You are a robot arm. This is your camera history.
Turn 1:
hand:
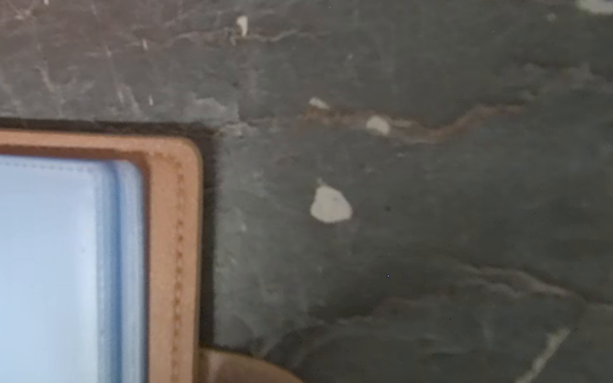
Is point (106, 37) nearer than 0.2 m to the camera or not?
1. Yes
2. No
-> 1. Yes
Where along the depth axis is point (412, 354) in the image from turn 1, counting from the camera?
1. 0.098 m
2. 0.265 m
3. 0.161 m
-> 1. 0.098 m
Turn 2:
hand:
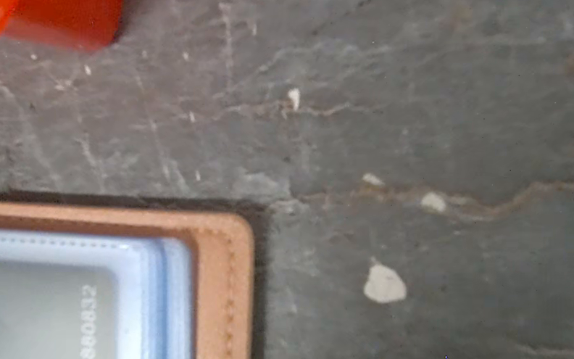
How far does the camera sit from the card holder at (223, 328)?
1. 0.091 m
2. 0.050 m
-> 1. 0.091 m
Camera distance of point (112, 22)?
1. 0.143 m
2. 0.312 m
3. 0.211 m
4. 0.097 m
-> 4. 0.097 m
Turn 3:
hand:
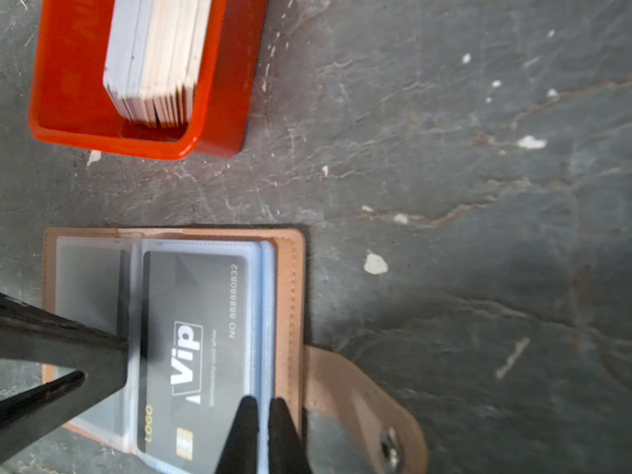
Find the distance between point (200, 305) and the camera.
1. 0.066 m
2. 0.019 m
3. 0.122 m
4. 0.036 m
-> 3. 0.122 m
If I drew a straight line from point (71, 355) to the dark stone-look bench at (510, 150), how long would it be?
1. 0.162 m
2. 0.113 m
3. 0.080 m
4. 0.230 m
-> 1. 0.162 m
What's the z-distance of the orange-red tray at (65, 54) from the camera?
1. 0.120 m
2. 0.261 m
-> 1. 0.120 m
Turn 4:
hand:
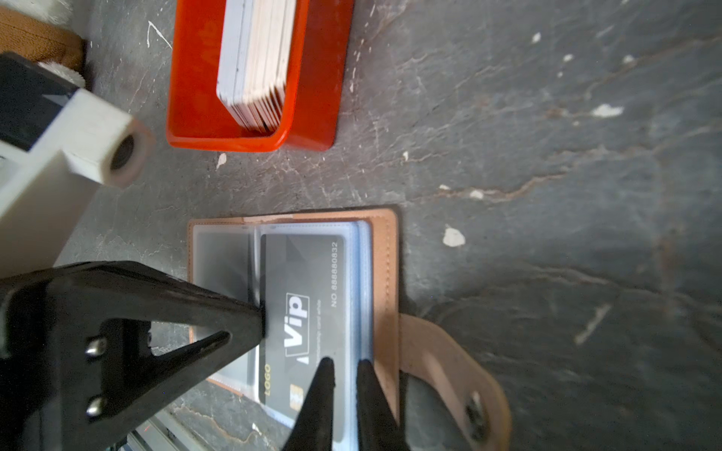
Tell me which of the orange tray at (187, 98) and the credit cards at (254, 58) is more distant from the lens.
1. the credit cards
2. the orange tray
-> 2. the orange tray
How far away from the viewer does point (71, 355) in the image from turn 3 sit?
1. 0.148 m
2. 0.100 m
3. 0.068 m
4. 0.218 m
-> 2. 0.100 m
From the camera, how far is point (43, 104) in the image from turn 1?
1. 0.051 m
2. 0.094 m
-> 2. 0.094 m
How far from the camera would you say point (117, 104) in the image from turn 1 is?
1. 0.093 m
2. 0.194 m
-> 1. 0.093 m
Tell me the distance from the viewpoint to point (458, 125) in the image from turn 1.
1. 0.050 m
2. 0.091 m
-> 2. 0.091 m
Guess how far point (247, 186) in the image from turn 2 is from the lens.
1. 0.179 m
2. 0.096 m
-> 2. 0.096 m
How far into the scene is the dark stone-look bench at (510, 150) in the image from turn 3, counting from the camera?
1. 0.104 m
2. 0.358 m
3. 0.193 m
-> 1. 0.104 m
